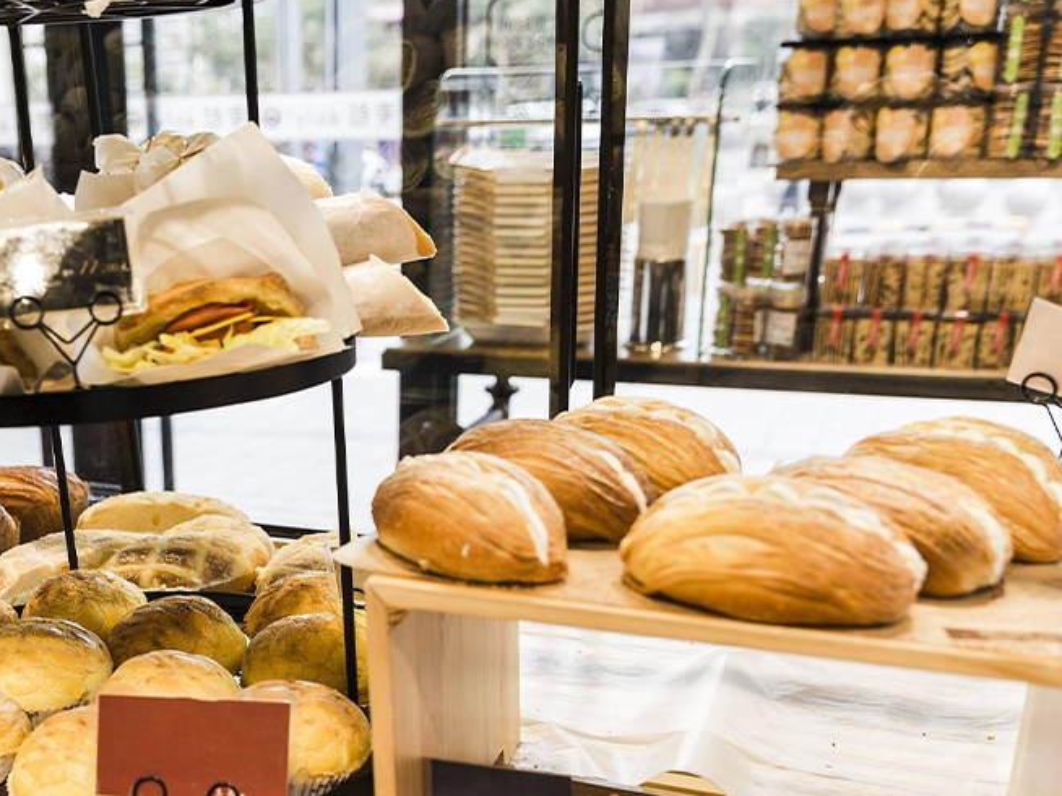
Query: Work out how far the sandwich with lettuce seen at (211, 322) is from the camera's viewpoint.
Result: Approximately 1.051 meters.
Query: Q: distance between the sandwich with lettuce seen at (211, 322) and the golden baked bun seen at (773, 554)?
Result: Approximately 0.350 meters.
Query: What's the range from the camera to the golden baked bun seen at (773, 554)?
Result: Approximately 0.907 meters.
Query: Need to know how long the sandwich with lettuce seen at (211, 322) is before moving on.
Result: Approximately 0.126 meters.
Query: Along whichever side is longest, how long is the golden baked bun seen at (773, 554)?
Result: Approximately 0.147 meters.
